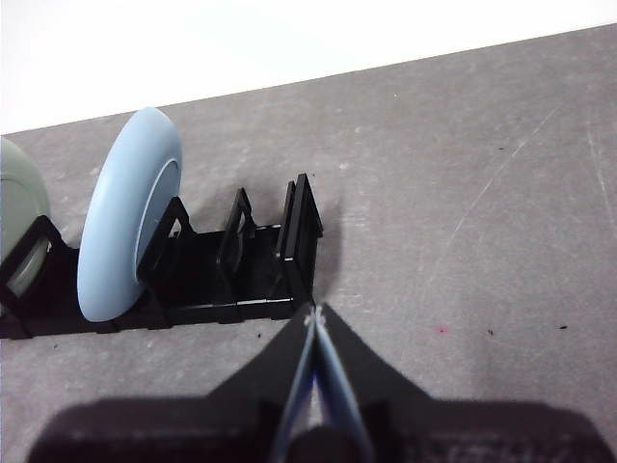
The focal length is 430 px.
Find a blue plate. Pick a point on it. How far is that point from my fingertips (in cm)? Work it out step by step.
Where the fingertips would meet: at (315, 314), depth ≈ 13.4 cm
Blue plate: at (128, 225), depth ≈ 33.0 cm
Forward = object depth − fingertip depth = 33.0 − 13.4 = 19.6 cm
Right of the fingertips ≈ -14.2 cm
Down from the fingertips ≈ -3.0 cm
Distance = √(forward² + right² + down²) = √(19.6² + (-14.2)² + (-3.0)²) = 24.4 cm
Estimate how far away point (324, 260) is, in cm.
44.4
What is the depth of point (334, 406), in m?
0.10
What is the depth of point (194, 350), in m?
0.40
